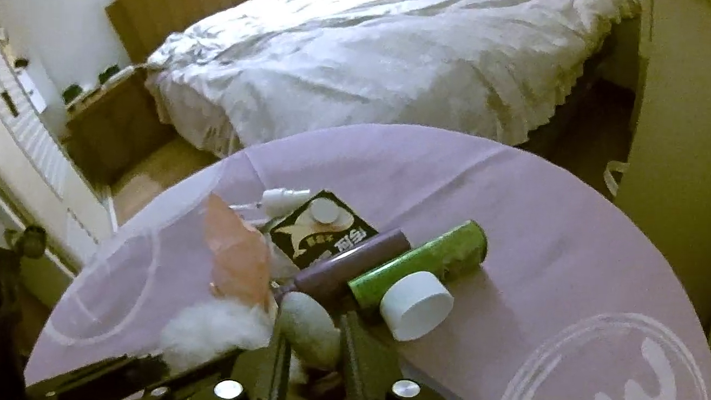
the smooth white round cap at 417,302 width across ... 36 millimetres.
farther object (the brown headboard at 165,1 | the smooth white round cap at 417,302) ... The brown headboard.
